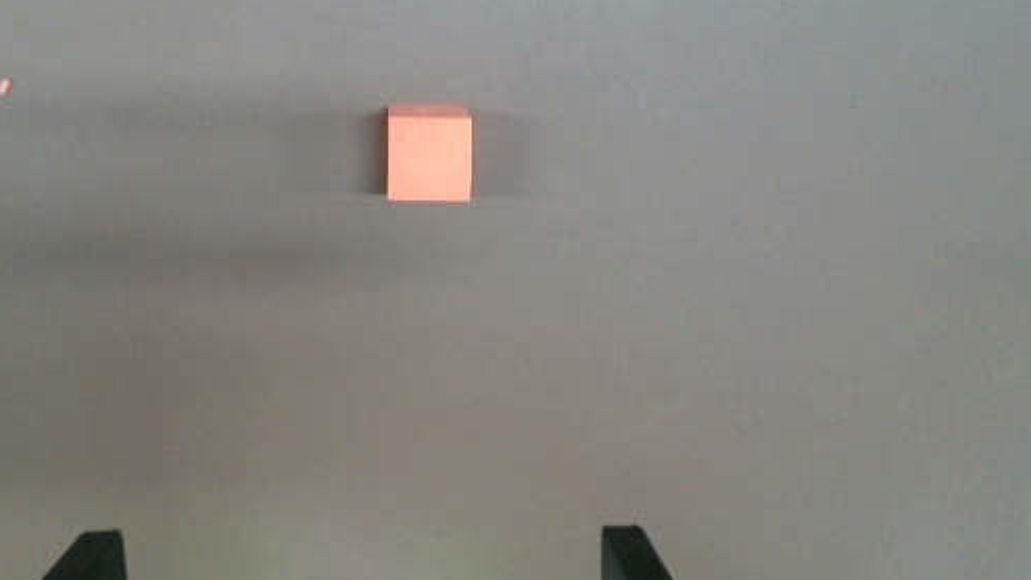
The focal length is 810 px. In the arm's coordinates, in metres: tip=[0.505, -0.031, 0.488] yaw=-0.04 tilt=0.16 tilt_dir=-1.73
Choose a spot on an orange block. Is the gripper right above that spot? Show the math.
Orange block: pixel (428, 151)
Spot straight below the gripper: (407, 163)
Offset right in the picture ~ 0.015 m
Offset up in the picture ~ 0.009 m
Picture right, in the arm's axes = (cos(yaw), sin(yaw)) = (cos(-0.04), sin(-0.04)) = (0.999, -0.040)
Picture up, in the arm's axes = (-sin(yaw), cos(yaw)) = (0.040, 0.999)
Move = offset right * picture right + offset up * picture up = 0.015 * (0.999, -0.040) + 0.009 * (0.040, 0.999) = (0.015, 0.008) m
New position = tip + move = (0.505, -0.031) + (0.015, 0.008) = (0.520, -0.023) m
Length of the move = sqrt(0.015**2 + 0.008**2) = 0.017 m
Lined up (within 0.02 m)? 0.017 < 0.02, so yes
